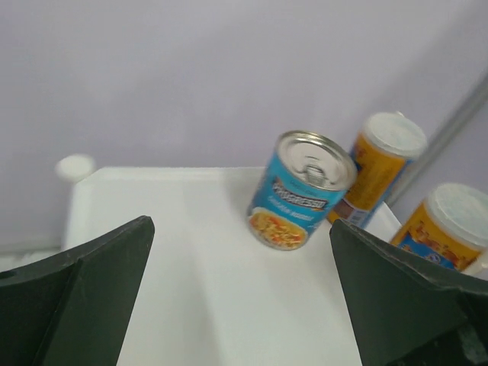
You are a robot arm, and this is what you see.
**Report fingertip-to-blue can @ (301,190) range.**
roughly 0.137 m

